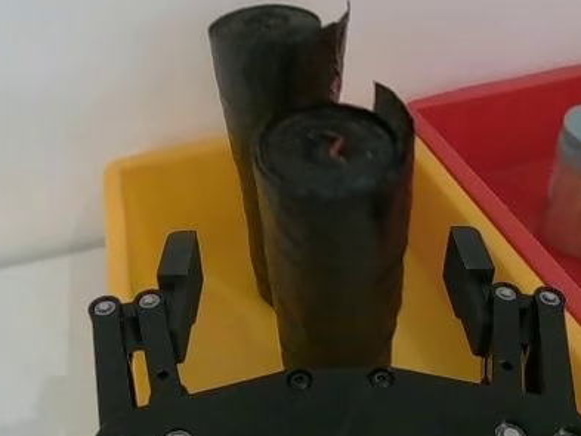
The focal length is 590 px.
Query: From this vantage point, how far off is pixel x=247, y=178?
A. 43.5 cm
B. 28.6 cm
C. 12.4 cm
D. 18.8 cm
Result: B. 28.6 cm
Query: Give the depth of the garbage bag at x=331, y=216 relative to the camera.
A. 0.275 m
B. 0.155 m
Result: B. 0.155 m
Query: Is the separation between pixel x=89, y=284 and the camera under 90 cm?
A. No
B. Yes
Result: B. Yes
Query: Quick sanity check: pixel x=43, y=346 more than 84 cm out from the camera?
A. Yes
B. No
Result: B. No
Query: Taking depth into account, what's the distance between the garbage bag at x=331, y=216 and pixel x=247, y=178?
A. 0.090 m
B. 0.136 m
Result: B. 0.136 m
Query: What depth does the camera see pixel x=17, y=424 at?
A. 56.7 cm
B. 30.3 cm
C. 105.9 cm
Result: B. 30.3 cm
